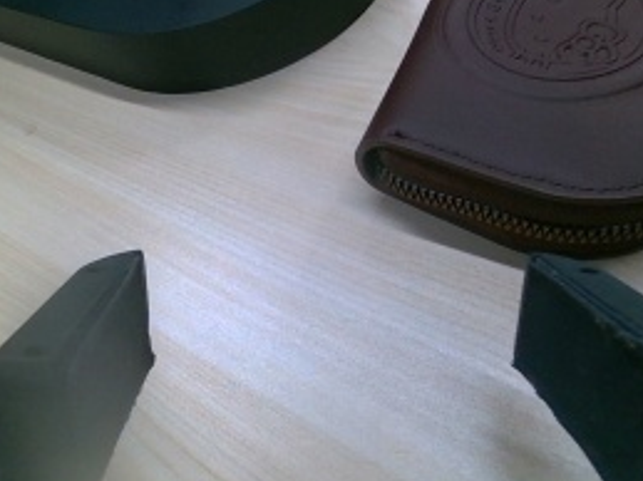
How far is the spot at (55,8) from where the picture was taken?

27.3 centimeters.

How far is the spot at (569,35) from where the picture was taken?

14.9 centimeters.

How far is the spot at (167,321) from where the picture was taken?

16.0 centimeters.

